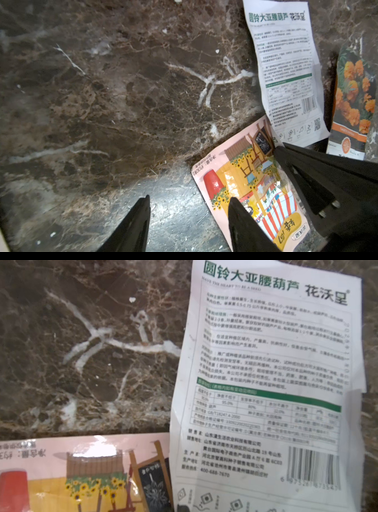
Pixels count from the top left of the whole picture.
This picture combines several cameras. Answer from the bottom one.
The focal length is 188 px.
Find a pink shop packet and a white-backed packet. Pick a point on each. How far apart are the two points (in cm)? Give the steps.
Pink shop packet: at (71, 504), depth ≈ 10.0 cm
White-backed packet: at (268, 389), depth ≈ 11.2 cm
Difference across the image ≈ 12.6 cm
Depth difference = 11.2 - 10.0 = 1.2 cm
Distance = √(difference across the image² + depth difference²) = √(12.6² + 1.2²) = 12.7 cm
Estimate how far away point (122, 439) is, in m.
0.11
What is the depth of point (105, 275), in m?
0.12
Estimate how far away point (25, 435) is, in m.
0.11
